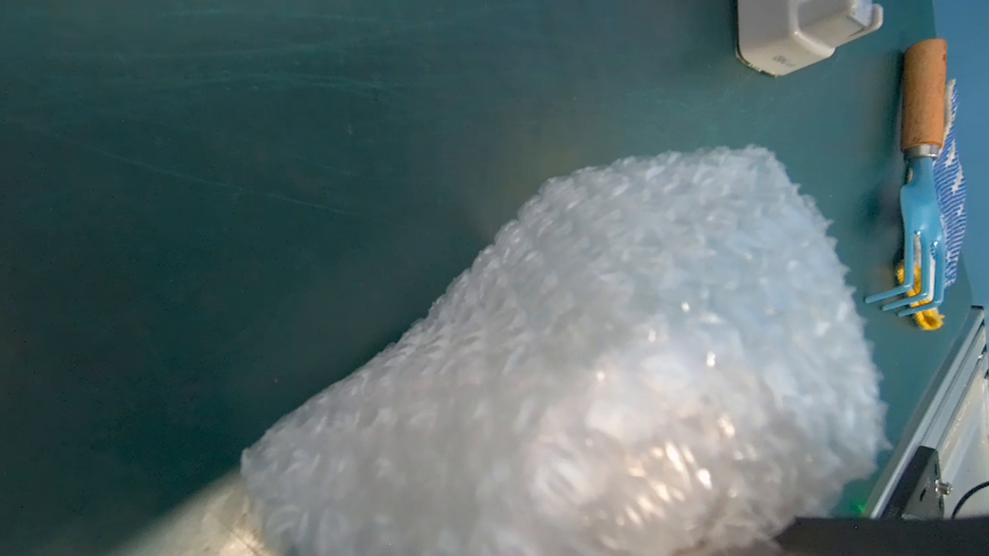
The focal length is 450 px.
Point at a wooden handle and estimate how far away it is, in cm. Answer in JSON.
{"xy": [925, 58], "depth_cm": 31.6}
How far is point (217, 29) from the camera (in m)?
0.107
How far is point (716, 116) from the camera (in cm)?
21.1
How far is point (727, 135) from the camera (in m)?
0.215
